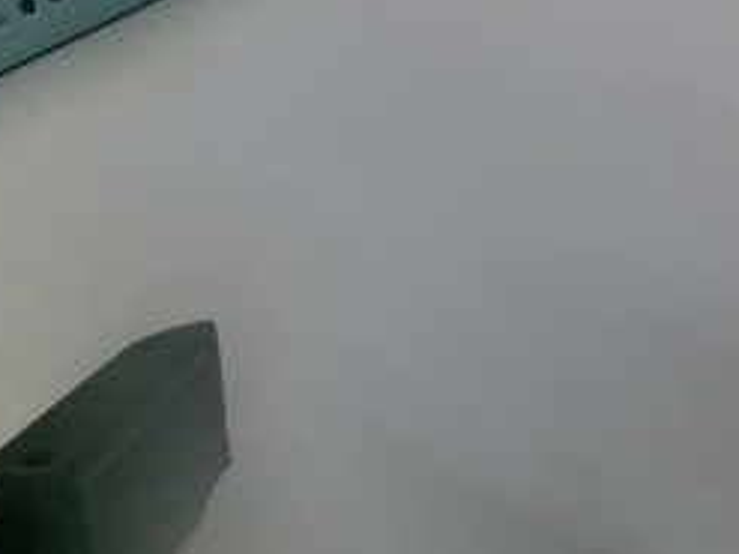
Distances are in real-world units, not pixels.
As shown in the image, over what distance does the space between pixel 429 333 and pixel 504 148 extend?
8.9 cm

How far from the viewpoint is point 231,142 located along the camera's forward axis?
266 mm

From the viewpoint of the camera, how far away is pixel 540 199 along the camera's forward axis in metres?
0.212

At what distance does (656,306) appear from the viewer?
0.172m

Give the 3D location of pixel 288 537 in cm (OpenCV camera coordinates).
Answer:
(-1.8, 5.9, 14.6)

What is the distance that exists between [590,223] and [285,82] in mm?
158

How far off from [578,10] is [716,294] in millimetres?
182

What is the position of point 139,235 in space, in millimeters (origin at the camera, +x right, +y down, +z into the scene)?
(-78, -14, 234)

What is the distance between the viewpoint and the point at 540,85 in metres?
0.260

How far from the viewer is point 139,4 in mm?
374

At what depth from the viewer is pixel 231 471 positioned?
6.34 inches

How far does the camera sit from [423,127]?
0.253 meters

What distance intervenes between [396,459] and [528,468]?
0.031 meters

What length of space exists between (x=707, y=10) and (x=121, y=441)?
310 millimetres

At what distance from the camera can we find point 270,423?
169 mm

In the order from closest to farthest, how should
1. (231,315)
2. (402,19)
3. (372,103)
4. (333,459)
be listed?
(333,459), (231,315), (372,103), (402,19)

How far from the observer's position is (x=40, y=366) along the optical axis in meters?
0.198

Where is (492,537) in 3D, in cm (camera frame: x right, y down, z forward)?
(2.7, 5.7, 13.7)

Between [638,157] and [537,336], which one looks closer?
[537,336]

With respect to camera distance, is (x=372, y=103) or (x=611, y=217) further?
(x=372, y=103)

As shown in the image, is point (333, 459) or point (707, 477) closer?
point (707, 477)

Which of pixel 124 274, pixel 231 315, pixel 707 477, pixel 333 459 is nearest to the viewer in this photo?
pixel 707 477

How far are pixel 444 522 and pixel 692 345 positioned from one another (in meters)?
0.080
